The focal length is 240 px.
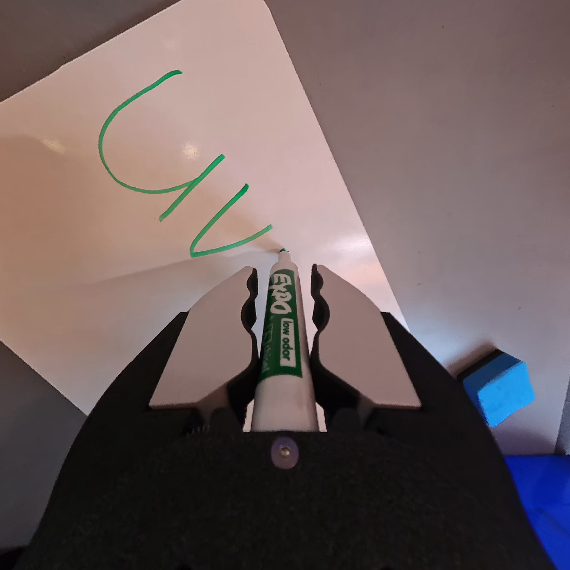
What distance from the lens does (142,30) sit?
12.2 cm

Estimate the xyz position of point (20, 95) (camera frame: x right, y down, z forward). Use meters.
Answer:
(-0.131, -0.094, 0.119)

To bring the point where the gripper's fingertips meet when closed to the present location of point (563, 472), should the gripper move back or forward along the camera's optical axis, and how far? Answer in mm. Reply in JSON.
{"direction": "forward", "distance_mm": 107}

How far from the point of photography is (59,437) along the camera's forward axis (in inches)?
6.50

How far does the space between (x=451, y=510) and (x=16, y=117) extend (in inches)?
8.68

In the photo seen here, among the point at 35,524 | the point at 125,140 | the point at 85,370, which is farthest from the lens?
the point at 35,524

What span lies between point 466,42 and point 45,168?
262 millimetres

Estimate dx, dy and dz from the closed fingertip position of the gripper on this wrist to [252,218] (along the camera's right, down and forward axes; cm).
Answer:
(-2.1, -3.4, 0.9)

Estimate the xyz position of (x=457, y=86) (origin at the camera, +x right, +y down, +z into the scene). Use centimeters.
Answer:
(11.4, -13.2, 15.9)

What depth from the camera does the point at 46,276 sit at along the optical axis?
0.140m

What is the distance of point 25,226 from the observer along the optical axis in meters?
0.132

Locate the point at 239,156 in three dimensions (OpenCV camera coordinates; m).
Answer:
(-0.028, -0.077, 0.144)

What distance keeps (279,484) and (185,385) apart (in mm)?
36

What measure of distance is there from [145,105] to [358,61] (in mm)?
126

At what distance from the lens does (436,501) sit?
0.043m

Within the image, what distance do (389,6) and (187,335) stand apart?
0.212m

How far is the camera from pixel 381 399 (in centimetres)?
6.3

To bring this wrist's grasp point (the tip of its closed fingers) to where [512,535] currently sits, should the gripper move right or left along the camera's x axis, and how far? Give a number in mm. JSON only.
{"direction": "right", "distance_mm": 40}

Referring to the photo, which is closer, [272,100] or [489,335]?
[272,100]

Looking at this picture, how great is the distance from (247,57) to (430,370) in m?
0.176

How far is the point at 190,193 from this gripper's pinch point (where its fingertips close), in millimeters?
73

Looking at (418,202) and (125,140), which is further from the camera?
(418,202)

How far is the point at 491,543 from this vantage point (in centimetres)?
3.9

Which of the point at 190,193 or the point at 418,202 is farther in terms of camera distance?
the point at 418,202

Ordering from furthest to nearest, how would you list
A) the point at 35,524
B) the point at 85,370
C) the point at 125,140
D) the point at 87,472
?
the point at 35,524
the point at 85,370
the point at 125,140
the point at 87,472

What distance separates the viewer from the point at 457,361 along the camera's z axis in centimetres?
21.7

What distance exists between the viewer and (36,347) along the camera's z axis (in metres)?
0.148
